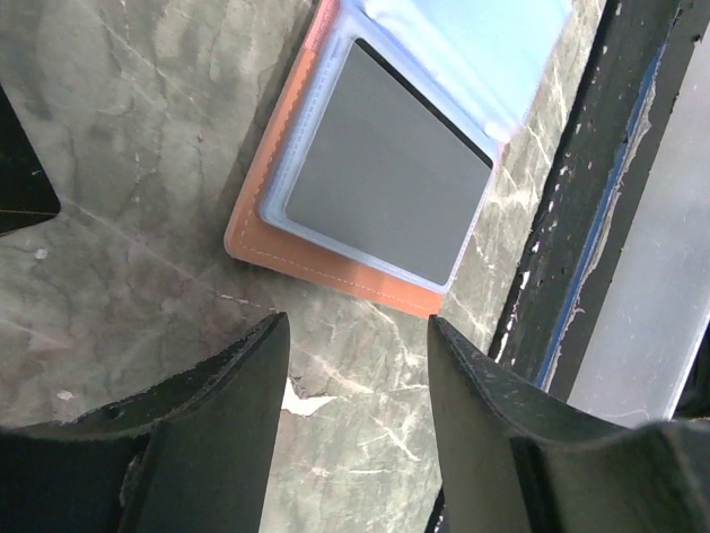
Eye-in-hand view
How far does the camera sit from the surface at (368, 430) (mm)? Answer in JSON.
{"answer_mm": 207}
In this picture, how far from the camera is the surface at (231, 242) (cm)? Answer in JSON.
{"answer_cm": 13.1}
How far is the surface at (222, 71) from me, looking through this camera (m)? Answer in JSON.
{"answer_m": 0.123}
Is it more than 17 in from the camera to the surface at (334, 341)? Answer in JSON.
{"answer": false}
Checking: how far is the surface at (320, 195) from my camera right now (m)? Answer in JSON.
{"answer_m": 0.141}
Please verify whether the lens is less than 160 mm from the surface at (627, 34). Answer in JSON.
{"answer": false}
